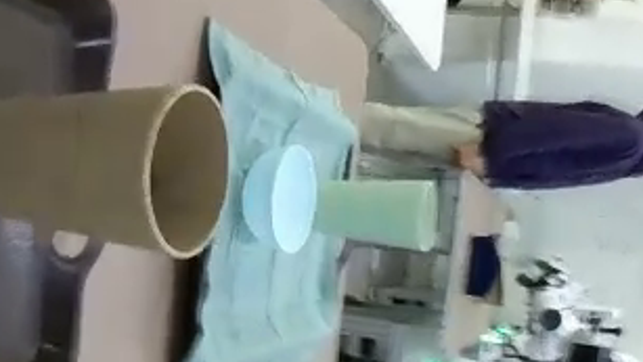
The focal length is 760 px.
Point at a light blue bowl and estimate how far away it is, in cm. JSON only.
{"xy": [277, 189], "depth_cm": 73.8}
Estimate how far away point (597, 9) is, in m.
4.208
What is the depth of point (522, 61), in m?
3.972
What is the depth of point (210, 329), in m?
0.698
